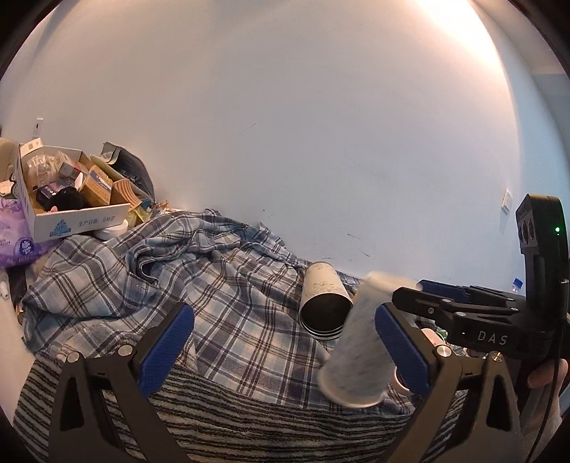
Give the 3D distance separating the striped cloth seen at (228,413) and the surface at (126,324). -> 15.6 centimetres
Which is the far one, the striped cloth seen at (228,413) or the surface at (135,255)? -> the surface at (135,255)
What's the camera depth reading for the cup seen at (360,342)? -> 17.7 centimetres
Estimate the camera's range to the surface at (420,263). -> 64.3 centimetres
